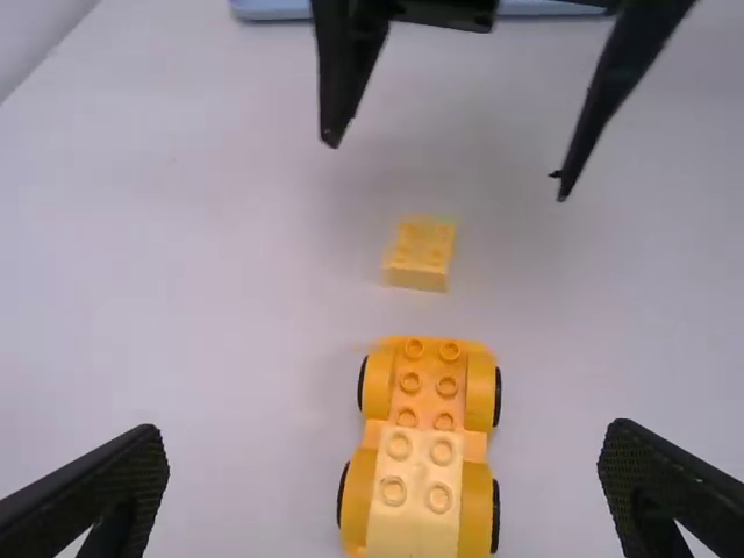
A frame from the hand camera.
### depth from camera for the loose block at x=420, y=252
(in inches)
Looks like 9.8 inches.

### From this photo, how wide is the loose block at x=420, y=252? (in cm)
I'd estimate 3.5 centimeters.

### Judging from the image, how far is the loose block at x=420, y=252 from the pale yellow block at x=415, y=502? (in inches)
I get 5.1 inches.

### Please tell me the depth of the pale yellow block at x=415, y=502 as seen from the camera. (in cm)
About 15.9 centimeters.

